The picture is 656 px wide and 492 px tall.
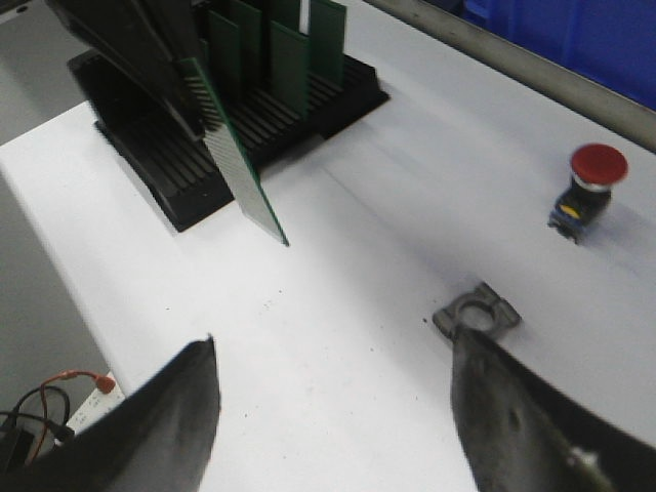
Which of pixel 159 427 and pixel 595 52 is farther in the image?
pixel 595 52

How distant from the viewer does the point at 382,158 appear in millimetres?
502

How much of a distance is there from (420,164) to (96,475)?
454 mm

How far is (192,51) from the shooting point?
199mm

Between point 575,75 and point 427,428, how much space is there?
1.184ft

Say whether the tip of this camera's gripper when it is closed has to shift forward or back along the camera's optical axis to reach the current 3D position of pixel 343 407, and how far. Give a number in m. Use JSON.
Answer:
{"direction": "forward", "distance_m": 0.245}

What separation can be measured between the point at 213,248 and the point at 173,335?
3.43 inches

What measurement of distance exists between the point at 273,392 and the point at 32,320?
122.5 centimetres

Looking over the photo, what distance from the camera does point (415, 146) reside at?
50.8 centimetres

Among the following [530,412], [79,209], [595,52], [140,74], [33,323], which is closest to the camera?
[530,412]

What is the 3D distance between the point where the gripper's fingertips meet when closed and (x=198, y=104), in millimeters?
132

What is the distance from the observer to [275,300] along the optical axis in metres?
0.420

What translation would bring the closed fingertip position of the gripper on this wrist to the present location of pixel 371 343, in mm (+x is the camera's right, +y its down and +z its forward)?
(33, 52, 271)

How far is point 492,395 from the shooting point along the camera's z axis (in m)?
0.091

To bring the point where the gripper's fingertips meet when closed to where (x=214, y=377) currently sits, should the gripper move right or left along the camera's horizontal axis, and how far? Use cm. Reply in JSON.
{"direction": "left", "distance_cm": 2.7}

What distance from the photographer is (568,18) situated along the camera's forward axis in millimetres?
463

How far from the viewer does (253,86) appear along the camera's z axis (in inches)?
21.49

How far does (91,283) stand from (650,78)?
20.45 inches

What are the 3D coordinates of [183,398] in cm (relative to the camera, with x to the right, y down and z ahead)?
(-2.6, 3.0, 9.2)

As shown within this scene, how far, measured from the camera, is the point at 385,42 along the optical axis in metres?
0.615

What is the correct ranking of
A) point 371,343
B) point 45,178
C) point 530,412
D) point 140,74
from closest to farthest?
point 530,412, point 140,74, point 371,343, point 45,178

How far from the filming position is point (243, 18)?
531 mm

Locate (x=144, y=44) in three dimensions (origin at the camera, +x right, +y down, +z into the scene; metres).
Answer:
(-0.068, -0.071, 0.191)

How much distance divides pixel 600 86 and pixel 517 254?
7.53 inches

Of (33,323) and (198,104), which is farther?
(33,323)

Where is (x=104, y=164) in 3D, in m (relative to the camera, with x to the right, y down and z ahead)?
(-0.236, -0.075, 0.544)
